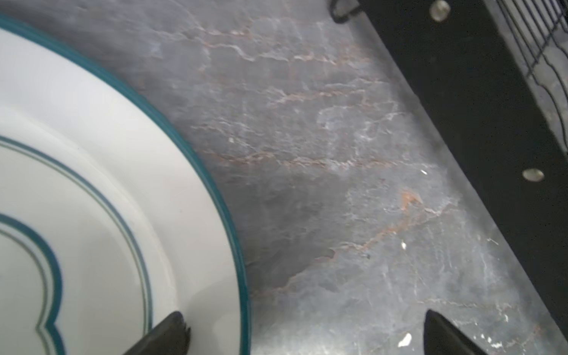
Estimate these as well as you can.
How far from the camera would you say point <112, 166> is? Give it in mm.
102 mm

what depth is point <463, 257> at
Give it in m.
0.181 m

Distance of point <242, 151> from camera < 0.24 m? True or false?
true

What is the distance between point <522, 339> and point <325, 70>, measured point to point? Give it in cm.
26.1 cm

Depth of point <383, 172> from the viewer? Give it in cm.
16.2 cm

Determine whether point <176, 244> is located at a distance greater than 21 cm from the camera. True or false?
false

